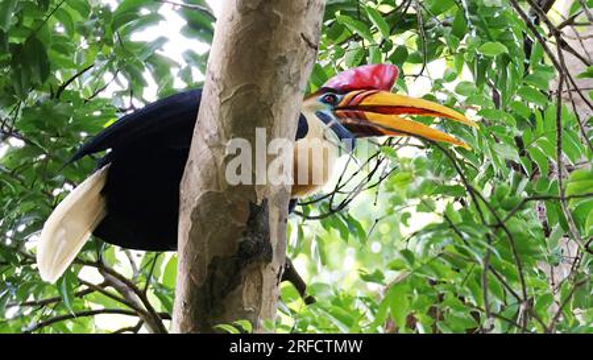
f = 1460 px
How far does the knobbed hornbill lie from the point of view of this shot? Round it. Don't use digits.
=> nine feet
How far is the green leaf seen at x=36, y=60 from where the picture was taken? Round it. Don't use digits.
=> nine feet
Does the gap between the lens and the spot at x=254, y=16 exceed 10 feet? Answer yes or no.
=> no
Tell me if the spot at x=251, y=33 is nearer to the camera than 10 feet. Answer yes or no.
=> yes
